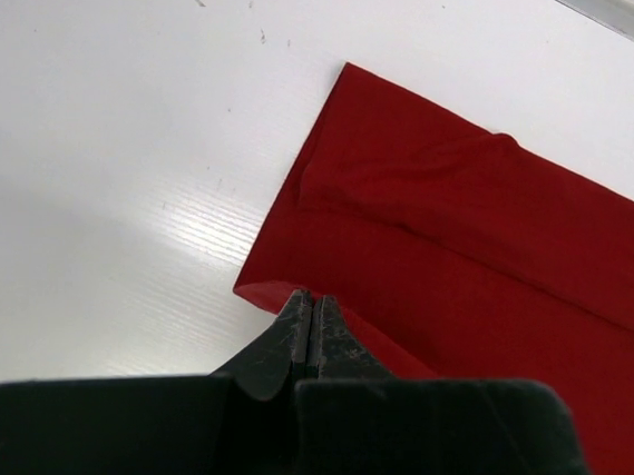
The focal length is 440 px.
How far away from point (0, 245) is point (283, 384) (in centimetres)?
31.1

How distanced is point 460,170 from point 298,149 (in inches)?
4.84

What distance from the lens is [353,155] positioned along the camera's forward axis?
318mm

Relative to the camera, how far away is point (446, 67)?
33.5cm

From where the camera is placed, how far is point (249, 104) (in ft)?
1.06

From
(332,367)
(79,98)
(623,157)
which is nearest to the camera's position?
(332,367)

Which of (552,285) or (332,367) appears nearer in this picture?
(332,367)

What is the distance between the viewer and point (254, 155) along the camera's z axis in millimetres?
319

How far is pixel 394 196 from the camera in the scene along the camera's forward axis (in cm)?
31.6

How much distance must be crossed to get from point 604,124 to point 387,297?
0.23 meters

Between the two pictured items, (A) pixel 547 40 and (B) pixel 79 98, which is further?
(A) pixel 547 40

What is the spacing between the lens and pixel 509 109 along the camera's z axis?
337 mm

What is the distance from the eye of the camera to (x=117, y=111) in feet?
1.03

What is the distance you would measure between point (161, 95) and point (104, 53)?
0.05 meters

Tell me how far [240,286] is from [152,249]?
0.218ft

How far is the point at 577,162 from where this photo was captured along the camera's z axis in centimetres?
33.7

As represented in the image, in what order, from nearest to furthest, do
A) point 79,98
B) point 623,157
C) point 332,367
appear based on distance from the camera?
point 332,367 < point 79,98 < point 623,157

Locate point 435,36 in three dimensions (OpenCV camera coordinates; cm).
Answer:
(9.1, -15.6, 33.6)

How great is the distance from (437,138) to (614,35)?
7.04 inches

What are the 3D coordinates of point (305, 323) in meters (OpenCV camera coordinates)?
(-0.003, 0.022, 0.111)

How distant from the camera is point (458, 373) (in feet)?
1.03

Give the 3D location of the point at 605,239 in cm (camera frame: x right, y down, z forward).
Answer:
(22.7, 0.2, 33.1)
